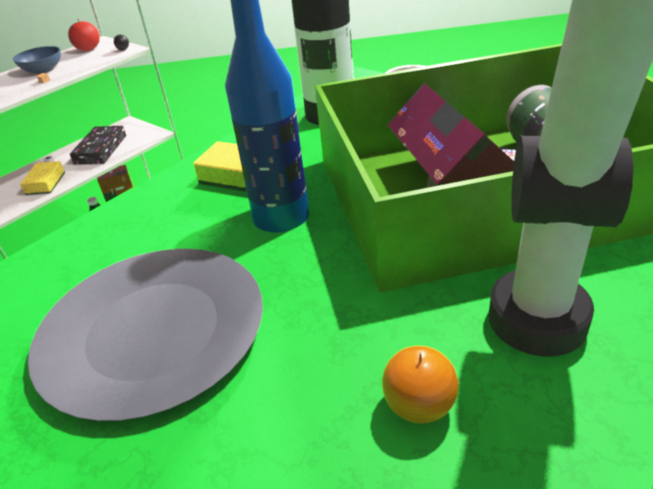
Does pixel [597, 116] appear deeper in the image than pixel [523, 318]? Return a boolean.
false

Which one is more in the foreground, pixel [348, 119] or the plate at [145, 334]? Tell me briefly.
Closer: the plate at [145, 334]

Please report how much more distance separates the camera from the box at [446, 140] than from pixel [379, 420]. Round it. Answer in a sentence.
I'd say 0.17 m.

How far is pixel [528, 129] from where the picture was taken? Round it. Tell me briefly.
0.74 m.

Guess how far pixel [436, 367] is from the lens. Round it. Answer in a sentence.
It's roughly 0.45 m from the lens.

Could you work out the distance between the box at [446, 140] and the plate at [145, 334]? Round it. Tell me briefly.
~0.40 m

Give me the depth of pixel [344, 178]. Round it. Answer in a sentence.
I'd say 0.69 m.

